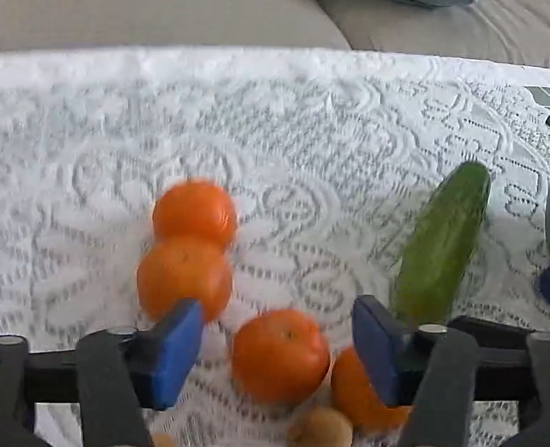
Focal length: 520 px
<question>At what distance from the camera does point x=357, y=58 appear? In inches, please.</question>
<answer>Approx. 21.5 inches</answer>
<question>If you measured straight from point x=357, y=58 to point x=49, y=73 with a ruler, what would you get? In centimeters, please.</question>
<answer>Approx. 32.2 centimeters</answer>
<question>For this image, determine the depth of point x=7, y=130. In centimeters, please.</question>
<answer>Approx. 35.8 centimeters</answer>
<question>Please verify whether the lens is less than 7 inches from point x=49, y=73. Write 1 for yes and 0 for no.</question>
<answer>0</answer>
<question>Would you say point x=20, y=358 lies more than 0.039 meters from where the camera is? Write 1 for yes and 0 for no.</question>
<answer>1</answer>
